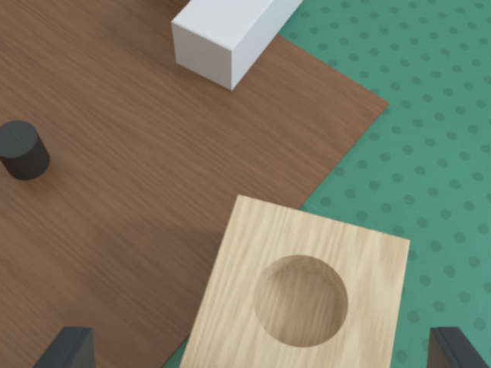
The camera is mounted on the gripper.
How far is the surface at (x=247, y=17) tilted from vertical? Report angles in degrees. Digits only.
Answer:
90
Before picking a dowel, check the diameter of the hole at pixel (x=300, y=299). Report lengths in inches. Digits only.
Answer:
1.5
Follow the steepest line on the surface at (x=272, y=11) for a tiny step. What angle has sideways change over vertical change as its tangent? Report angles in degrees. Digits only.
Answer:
0
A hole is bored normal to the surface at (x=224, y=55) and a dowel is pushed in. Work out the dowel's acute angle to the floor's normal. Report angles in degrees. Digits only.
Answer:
90
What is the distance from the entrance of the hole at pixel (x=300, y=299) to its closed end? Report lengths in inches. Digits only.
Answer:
0.7
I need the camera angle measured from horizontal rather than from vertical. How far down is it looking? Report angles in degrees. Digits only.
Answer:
61
